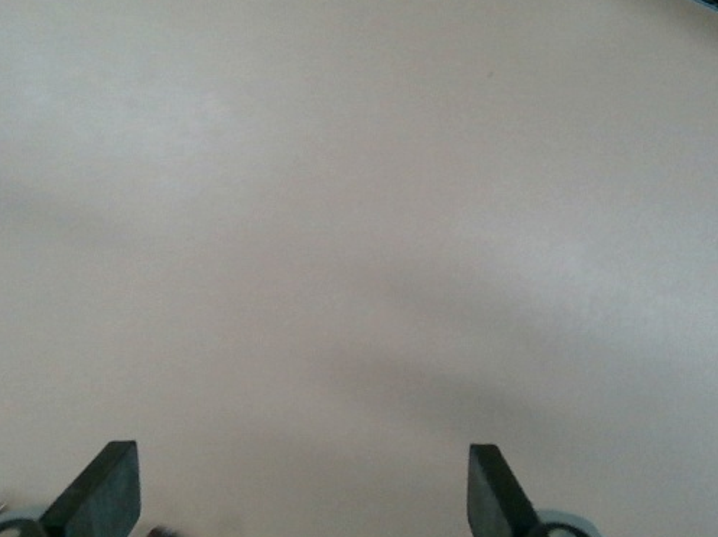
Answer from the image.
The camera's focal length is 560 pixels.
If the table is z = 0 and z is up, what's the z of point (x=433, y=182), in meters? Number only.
0.000
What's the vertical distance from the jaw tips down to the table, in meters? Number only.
0.304
